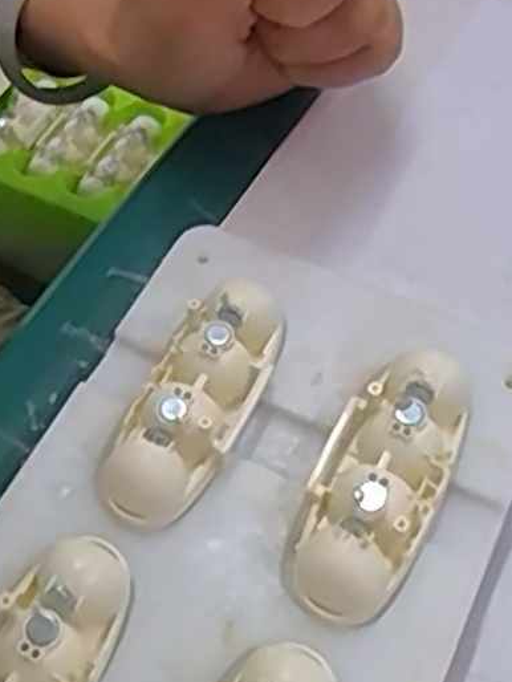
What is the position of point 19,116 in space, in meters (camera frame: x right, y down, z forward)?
(-0.124, -0.118, 0.529)

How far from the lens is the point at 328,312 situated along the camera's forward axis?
0.26 meters

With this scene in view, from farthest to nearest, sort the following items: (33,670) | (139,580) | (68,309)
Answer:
1. (68,309)
2. (139,580)
3. (33,670)

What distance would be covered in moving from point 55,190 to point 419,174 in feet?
0.76

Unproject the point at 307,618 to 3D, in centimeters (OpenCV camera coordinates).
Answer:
(1.0, 5.6, 21.8)

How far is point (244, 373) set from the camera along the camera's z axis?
0.788ft

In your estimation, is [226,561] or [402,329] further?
[402,329]

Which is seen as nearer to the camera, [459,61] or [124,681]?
[124,681]

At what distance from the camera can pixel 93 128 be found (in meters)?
0.52

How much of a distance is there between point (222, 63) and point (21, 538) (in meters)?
0.14

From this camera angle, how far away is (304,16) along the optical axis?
9.78 inches

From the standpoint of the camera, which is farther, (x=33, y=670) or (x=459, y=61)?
(x=459, y=61)

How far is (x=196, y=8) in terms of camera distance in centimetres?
25.1

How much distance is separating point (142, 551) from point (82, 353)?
0.07m

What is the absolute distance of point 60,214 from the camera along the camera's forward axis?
0.49 m

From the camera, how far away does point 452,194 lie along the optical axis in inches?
12.03

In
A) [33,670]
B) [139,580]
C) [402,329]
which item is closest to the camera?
[33,670]

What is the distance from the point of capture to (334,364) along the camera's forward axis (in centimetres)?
24.7

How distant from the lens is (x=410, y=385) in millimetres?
230

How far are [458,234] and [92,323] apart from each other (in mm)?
105

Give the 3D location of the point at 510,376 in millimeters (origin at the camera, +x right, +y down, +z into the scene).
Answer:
(59, 8, 248)

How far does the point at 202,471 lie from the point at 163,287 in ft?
0.18
